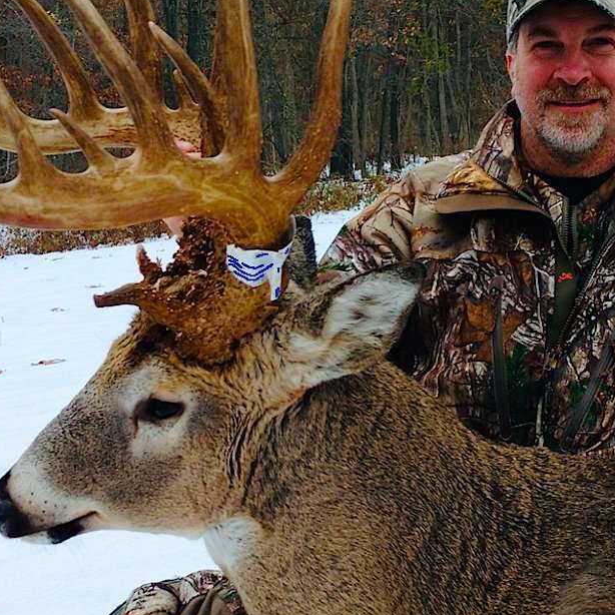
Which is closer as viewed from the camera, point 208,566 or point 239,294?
point 239,294

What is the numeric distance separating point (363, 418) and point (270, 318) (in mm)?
366

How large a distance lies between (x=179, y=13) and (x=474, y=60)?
1581 cm

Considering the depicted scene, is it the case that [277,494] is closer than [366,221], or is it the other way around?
[277,494]

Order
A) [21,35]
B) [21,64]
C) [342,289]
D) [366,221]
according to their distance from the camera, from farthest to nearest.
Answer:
1. [21,64]
2. [21,35]
3. [366,221]
4. [342,289]

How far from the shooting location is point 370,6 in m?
29.6

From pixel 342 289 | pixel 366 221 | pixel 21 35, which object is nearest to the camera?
pixel 342 289

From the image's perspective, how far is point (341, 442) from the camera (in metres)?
2.71

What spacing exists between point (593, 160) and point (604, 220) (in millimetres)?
232

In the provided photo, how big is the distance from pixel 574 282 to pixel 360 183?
20048mm

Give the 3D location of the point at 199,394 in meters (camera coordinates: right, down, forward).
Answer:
(-0.29, 0.23, 2.76)

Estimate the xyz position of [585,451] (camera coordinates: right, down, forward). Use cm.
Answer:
(97, 50, 350)

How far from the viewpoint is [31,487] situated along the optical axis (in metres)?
2.75

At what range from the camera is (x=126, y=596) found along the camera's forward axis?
415 centimetres

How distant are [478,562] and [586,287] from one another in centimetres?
134

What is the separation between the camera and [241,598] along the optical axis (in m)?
2.85

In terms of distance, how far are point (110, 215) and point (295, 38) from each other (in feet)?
92.0

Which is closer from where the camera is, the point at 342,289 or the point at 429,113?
the point at 342,289

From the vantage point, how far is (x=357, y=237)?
407cm

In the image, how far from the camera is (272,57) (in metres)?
30.1

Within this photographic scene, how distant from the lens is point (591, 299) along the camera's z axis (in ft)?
11.6

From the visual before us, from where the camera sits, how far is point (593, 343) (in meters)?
3.50

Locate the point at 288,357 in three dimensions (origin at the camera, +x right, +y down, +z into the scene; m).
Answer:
(-0.05, 0.13, 2.72)
